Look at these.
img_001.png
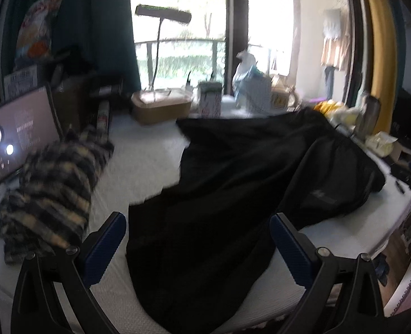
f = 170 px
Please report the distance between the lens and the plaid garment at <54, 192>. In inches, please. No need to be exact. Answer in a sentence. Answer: The camera depth at the plaid garment at <54, 192> is 6 inches.
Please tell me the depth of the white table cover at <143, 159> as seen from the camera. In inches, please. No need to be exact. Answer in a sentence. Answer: The camera sees the white table cover at <143, 159> at a depth of 11 inches.
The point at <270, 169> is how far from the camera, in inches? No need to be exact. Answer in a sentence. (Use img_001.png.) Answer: From the look of it, the point at <270, 169> is 9 inches from the camera.
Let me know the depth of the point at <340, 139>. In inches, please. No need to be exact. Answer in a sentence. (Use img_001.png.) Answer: The camera is separated from the point at <340, 139> by 14 inches.
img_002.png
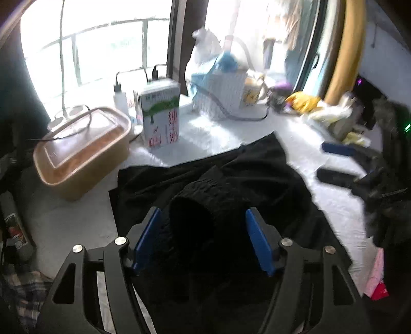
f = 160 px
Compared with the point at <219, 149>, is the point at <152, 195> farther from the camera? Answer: no
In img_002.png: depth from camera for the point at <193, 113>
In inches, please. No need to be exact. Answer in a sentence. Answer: Seen from the camera, the point at <193, 113> lies at a depth of 14 inches.
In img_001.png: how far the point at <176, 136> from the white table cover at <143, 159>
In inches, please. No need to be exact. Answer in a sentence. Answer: The real-world distance between the point at <176, 136> and the white table cover at <143, 159> is approximately 4 inches.
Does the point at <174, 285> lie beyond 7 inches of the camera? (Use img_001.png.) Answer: no
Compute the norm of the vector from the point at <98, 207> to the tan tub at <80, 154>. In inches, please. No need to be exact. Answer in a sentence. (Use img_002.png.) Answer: distance from the point at <98, 207> to the tan tub at <80, 154> is roughly 3 inches
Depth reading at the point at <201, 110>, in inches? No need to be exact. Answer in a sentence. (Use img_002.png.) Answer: The camera depth at the point at <201, 110> is 13 inches.
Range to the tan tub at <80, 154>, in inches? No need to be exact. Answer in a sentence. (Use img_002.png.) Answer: The distance from the camera to the tan tub at <80, 154> comes out to 6 inches.
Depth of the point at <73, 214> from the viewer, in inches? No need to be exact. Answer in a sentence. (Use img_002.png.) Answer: The point at <73, 214> sits 6 inches from the camera.
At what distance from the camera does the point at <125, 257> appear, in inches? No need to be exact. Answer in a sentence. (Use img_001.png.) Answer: Relative to the camera, the point at <125, 257> sits at a depth of 6 inches.
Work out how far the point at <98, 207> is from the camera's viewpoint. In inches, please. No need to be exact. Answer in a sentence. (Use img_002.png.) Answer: Looking through the camera, the point at <98, 207> is about 7 inches away.
